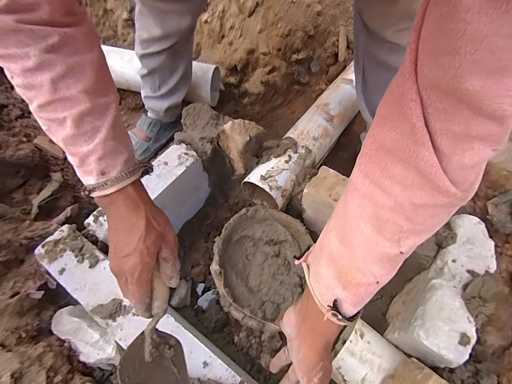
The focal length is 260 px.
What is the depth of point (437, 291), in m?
0.41
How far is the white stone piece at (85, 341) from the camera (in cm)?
44.4
